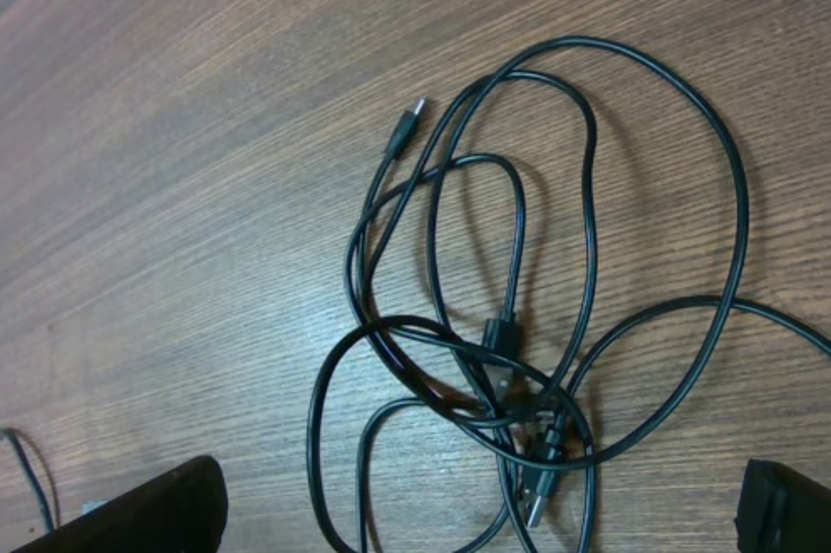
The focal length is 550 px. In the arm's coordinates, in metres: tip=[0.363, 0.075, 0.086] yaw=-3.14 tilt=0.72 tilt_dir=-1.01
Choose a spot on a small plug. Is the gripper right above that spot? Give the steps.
Small plug: at (407, 123)
Where the gripper would land: (613, 433)
Offset right in the picture: about -0.082 m
Offset up in the picture: about 0.125 m
Picture right, in the arm's axes = (cos(yaw), sin(yaw)) = (cos(-3.14), sin(-3.14)) = (-1.000, -0.002)
Picture up, in the arm's axes = (-sin(yaw), cos(yaw)) = (0.002, -1.000)
Move = offset right * picture right + offset up * picture up = -0.082 * (-1.000, -0.002) + 0.125 * (0.002, -1.000) = (0.082, -0.125) m
Target = tip + move = (0.363, 0.075) + (0.082, -0.125) = (0.445, -0.050) m
Distance to move = sqrt(0.082^2 + (-0.125)^2) = 0.149 m
Lined up (within 0.02 m)? 0.149 >= 0.02, so no
